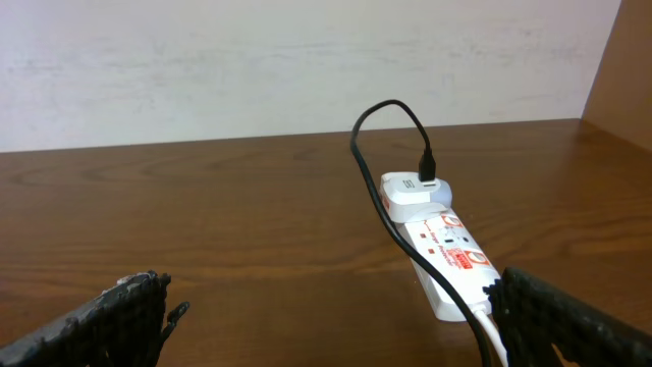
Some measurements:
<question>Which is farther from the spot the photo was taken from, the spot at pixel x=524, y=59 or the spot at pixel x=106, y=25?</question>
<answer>The spot at pixel x=524, y=59</answer>
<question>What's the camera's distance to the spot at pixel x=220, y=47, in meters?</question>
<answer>Around 0.53 metres</answer>
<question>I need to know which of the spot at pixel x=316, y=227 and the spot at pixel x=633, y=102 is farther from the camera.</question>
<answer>The spot at pixel x=633, y=102</answer>
